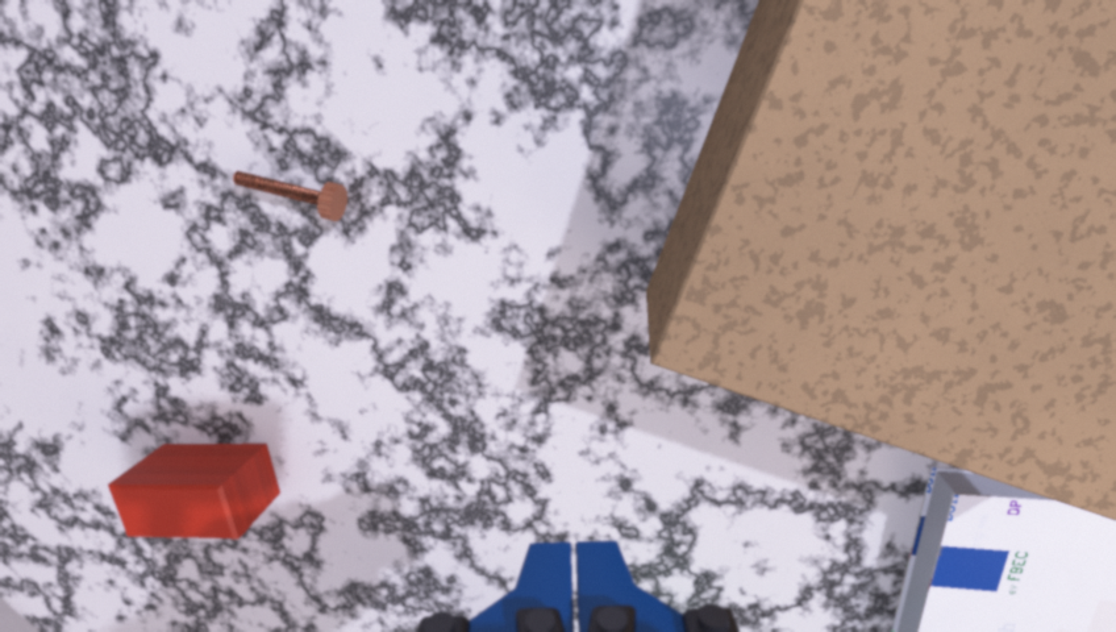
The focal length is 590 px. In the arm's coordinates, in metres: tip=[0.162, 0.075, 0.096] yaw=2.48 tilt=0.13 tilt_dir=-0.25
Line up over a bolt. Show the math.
Bolt: pixel (325, 199)
Going straight down, the gripper lands at: (606, 319)
Gap right in the image ≈ -0.104 m
Gap up in the image ≈ 0.052 m
Image right, in the arm's axes = (cos(yaw), sin(yaw)) = (cos(2.48), sin(2.48)) = (-0.789, 0.614)
Image up, in the arm's axes = (-sin(yaw), cos(yaw)) = (-0.614, -0.789)
Move = gap right × image right + gap up × image up = -0.104 × (-0.789, 0.614) + 0.052 × (-0.614, -0.789) = (0.050, -0.105) m
Target = tip + move = (0.162, 0.075) + (0.050, -0.105) = (0.212, -0.030) m
Distance to move = √(0.050² + (-0.105)²) = 0.116 m
Lined up before moving (within 0.02 m)? 0.116 ≥ 0.02, so no
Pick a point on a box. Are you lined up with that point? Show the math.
Box: pixel (913, 233)
Going straight down, the gripper lands at: (606, 319)
Gap right in the image ≈ 0.080 m
Gap up in the image ≈ 0.049 m
Image right, in the arm's axes = (cos(yaw), sin(yaw)) = (cos(2.48), sin(2.48)) = (-0.789, 0.614)
Image up, in the arm's axes = (-sin(yaw), cos(yaw)) = (-0.614, -0.789)
Move = gap right × image right + gap up × image up = 0.080 × (-0.789, 0.614) + 0.049 × (-0.614, -0.789) = (-0.093, 0.010) m
Target = tip + move = (0.162, 0.075) + (-0.093, 0.010) = (0.069, 0.085) m
Distance to move = √((-0.093)² + 0.010²) = 0.094 m
Lined up (within 0.02 m)? 0.094 ≥ 0.02, so no
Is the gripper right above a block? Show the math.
Block: pixel (196, 490)
Going straight down, the gripper lands at: (606, 319)
Gap right in the image ≈ -0.172 m
Gap up in the image ≈ -0.066 m
Image right, in the arm's axes = (cos(yaw), sin(yaw)) = (cos(2.48), sin(2.48)) = (-0.789, 0.614)
Image up, in the arm's axes = (-sin(yaw), cos(yaw)) = (-0.614, -0.789)
Move = gap right × image right + gap up × image up = -0.172 × (-0.789, 0.614) + (-0.066) × (-0.614, -0.789) = (0.176, -0.054) m
Target = tip + move = (0.162, 0.075) + (0.176, -0.054) = (0.338, 0.021) m
Distance to move = √(0.176² + (-0.054)²) = 0.184 m
Lined up (within 0.02 m)? 0.184 ≥ 0.02, so no
